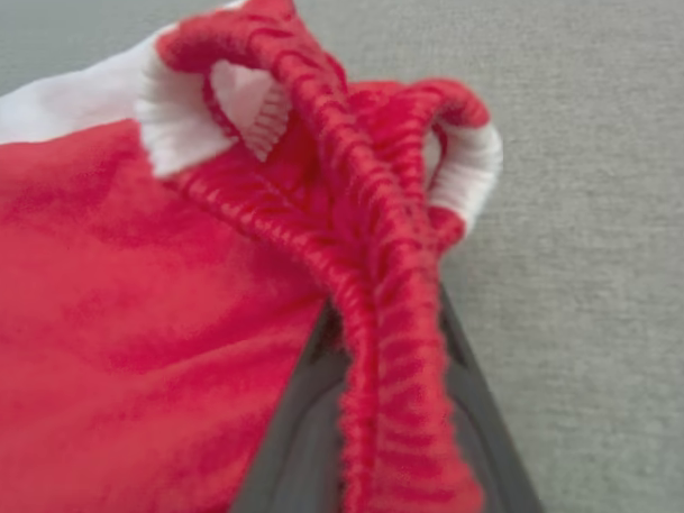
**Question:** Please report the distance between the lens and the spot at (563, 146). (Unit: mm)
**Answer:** Roughly 152 millimeters.

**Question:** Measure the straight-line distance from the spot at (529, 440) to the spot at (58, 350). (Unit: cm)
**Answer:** Roughly 10.2 centimeters.

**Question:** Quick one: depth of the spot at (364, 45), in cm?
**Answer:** Roughly 21.2 centimeters.

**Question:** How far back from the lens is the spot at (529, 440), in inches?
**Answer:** Roughly 4.1 inches.

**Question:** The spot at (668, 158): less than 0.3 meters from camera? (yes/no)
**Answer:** Yes.

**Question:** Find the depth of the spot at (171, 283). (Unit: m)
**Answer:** Roughly 0.127 meters.

